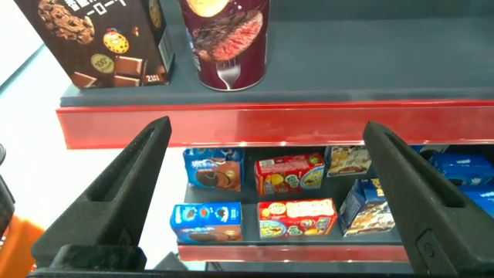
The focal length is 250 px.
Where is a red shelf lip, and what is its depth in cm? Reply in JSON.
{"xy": [431, 120], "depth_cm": 21.6}
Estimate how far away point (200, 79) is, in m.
0.232
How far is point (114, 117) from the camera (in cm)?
22.5
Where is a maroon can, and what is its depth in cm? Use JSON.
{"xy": [225, 22], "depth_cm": 18.2}
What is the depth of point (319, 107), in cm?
21.5
